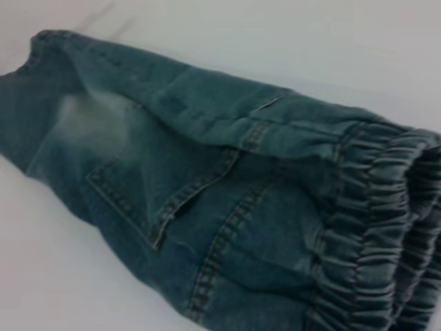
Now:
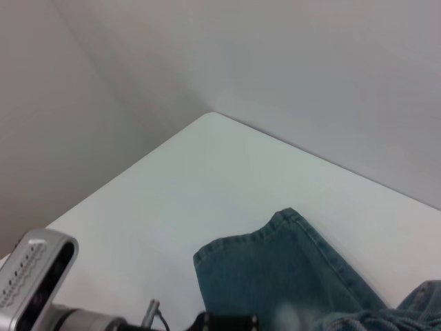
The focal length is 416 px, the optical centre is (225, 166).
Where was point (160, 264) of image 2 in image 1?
out of view
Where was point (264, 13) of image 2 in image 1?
out of view
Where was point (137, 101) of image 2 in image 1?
out of view
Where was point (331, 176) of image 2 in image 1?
out of view
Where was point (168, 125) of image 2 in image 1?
out of view
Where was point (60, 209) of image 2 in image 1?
out of view
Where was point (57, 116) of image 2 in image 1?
out of view
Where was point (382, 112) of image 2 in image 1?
out of view
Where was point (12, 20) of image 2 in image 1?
out of view
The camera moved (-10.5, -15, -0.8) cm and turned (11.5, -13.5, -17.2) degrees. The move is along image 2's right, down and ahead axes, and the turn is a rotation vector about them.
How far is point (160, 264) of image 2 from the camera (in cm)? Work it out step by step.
In image 1: out of view, so can't triangulate
Estimated depth ≈ 62.6 cm
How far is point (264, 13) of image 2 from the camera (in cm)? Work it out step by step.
In image 1: out of view, so can't triangulate
Estimated depth ≈ 52.7 cm
